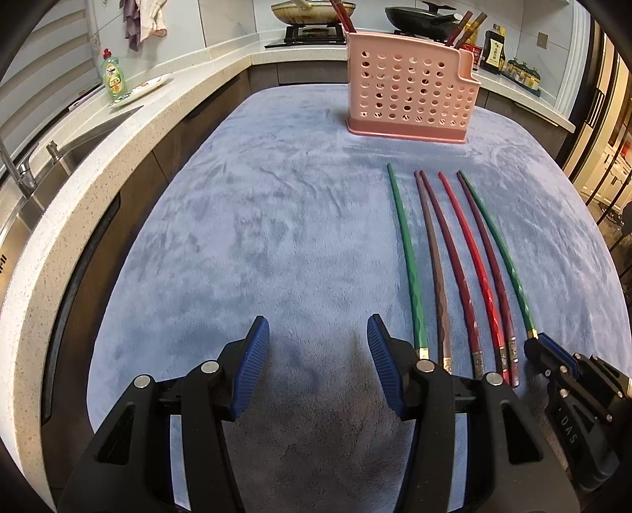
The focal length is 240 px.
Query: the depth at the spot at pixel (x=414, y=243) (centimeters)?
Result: 19
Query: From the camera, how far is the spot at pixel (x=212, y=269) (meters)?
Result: 0.19
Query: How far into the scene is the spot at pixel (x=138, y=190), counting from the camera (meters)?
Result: 0.27
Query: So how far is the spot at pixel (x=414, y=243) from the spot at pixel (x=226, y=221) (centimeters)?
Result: 17
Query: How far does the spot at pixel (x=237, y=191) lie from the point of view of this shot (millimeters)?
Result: 242
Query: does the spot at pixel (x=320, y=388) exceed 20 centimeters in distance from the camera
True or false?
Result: False
